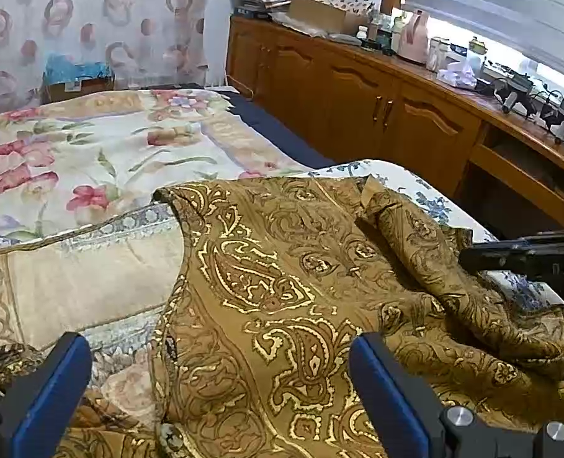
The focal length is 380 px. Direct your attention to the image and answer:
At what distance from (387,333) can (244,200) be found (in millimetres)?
147

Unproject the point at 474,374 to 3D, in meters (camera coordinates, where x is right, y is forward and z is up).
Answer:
(0.114, 0.188, -0.081)

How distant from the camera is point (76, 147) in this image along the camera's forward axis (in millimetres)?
875

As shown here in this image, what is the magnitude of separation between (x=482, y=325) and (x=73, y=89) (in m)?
1.765

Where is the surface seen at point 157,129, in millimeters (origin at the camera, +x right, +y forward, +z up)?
(-351, 1031, 290)

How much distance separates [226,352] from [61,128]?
104.1 cm

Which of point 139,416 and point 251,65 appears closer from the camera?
point 139,416

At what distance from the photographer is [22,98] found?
57.41 inches

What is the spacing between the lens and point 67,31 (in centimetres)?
143.7

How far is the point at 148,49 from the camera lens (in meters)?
1.737

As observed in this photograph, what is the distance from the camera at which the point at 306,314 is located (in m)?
0.202

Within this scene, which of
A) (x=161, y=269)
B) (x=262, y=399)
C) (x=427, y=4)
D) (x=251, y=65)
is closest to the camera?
(x=262, y=399)

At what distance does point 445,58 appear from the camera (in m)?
1.379

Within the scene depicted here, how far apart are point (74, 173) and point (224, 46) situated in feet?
5.189

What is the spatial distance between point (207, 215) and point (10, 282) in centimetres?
14.5

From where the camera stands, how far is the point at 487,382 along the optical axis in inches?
7.28

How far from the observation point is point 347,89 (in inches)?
58.97

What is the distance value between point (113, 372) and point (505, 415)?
0.710 ft

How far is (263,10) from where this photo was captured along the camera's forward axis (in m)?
1.759

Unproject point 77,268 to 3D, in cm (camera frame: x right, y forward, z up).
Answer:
(-12.4, 20.8, -2.4)

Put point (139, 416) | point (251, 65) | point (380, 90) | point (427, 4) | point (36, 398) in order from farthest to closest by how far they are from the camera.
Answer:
point (251, 65) > point (427, 4) > point (380, 90) > point (139, 416) > point (36, 398)

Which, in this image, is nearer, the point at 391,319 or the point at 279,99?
the point at 391,319

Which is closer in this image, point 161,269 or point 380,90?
point 161,269
